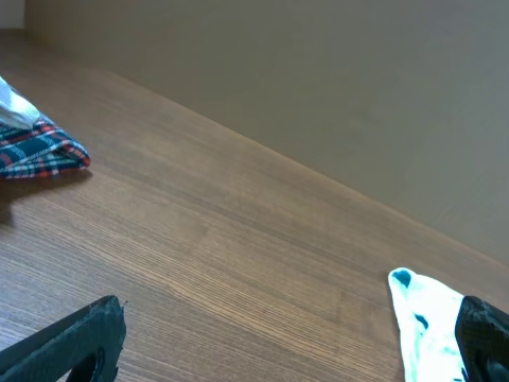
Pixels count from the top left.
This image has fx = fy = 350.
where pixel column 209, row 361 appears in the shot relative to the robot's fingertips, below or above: below
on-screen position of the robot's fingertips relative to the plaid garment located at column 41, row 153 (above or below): below
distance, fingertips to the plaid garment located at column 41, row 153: 329 millimeters
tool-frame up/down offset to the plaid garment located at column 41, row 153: 35 millimeters down
